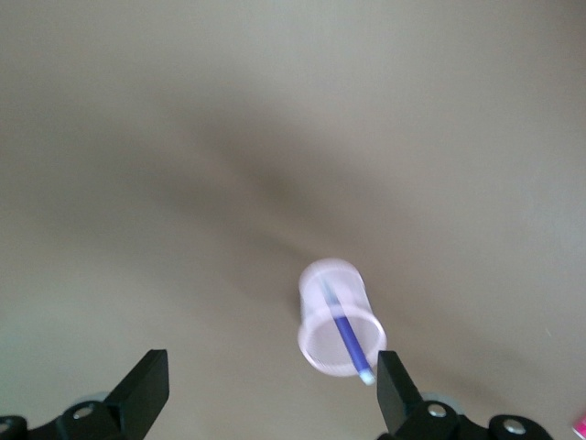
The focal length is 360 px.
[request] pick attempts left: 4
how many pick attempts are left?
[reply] 4 attempts
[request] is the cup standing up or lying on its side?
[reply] lying on its side
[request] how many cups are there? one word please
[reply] one
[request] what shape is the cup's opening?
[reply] it's round.
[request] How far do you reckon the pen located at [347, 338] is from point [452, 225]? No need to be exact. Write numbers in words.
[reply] nineteen centimetres
